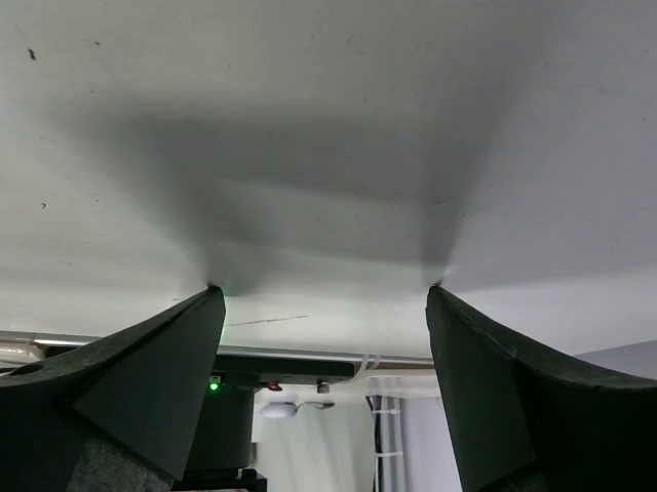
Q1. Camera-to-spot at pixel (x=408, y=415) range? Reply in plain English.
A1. The camera's distance to the spot at pixel (x=408, y=415) comes out to 23.0 inches.

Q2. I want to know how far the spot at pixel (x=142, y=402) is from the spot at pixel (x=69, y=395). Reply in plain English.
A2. The real-world distance between the spot at pixel (x=142, y=402) and the spot at pixel (x=69, y=395) is approximately 1.0 inches.

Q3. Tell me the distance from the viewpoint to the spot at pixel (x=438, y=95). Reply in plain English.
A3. The z-distance from the camera to the spot at pixel (x=438, y=95) is 2.4 inches.

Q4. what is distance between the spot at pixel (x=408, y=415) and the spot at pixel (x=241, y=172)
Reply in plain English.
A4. The estimated distance from the spot at pixel (x=241, y=172) to the spot at pixel (x=408, y=415) is 22.9 inches.

